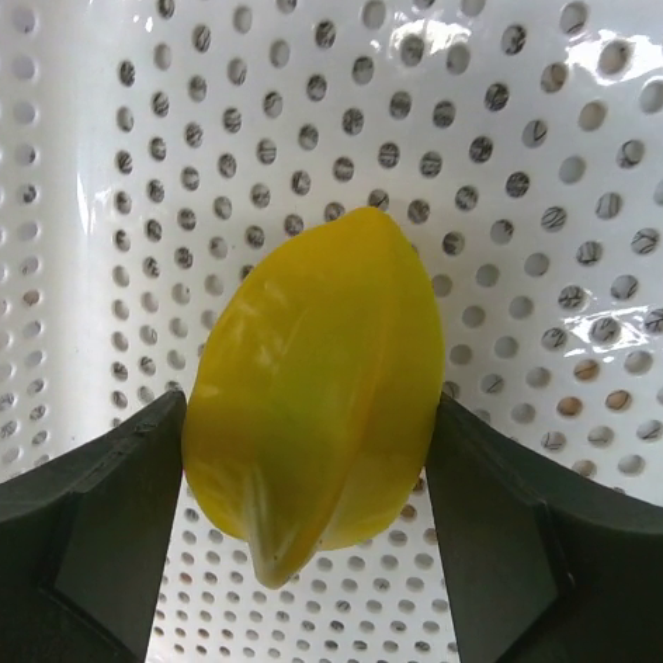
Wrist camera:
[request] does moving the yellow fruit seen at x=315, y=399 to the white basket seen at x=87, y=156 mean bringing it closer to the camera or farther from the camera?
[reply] farther
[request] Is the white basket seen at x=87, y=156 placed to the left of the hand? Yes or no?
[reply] yes
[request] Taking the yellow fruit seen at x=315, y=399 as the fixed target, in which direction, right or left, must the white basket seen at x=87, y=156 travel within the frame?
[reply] right
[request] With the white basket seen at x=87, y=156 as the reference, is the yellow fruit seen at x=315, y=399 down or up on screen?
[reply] down
